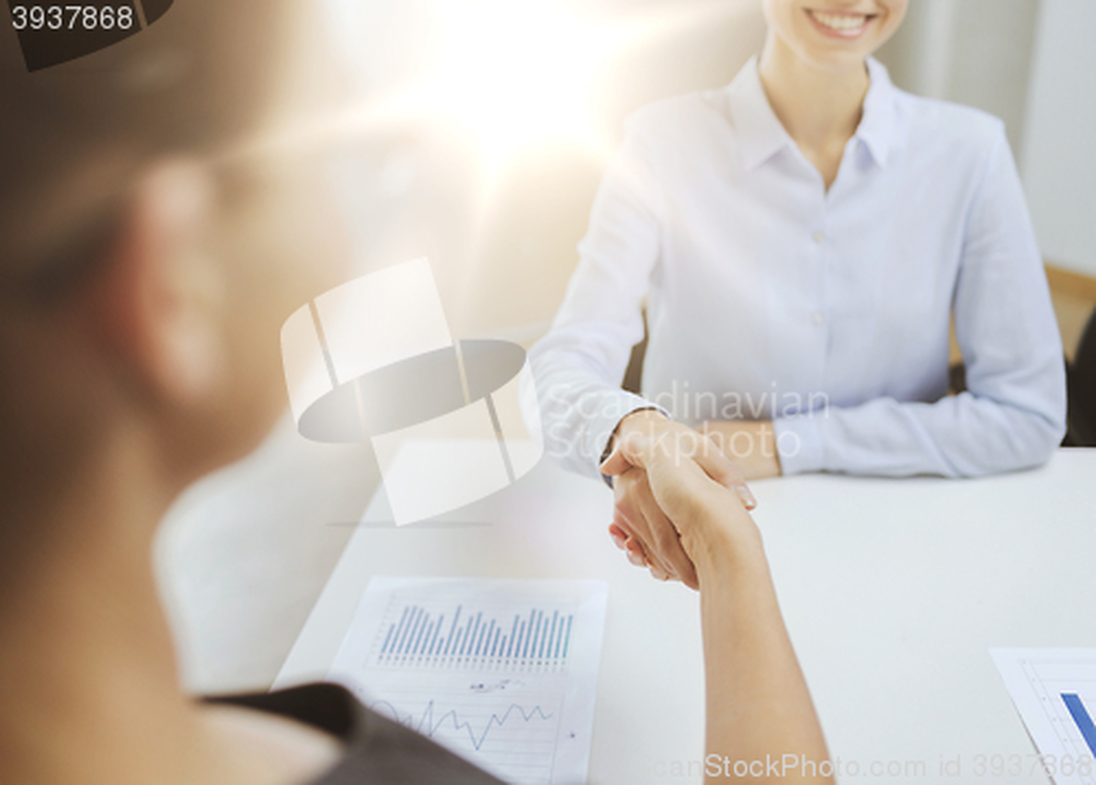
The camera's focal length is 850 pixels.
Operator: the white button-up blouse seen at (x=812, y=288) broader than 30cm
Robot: yes
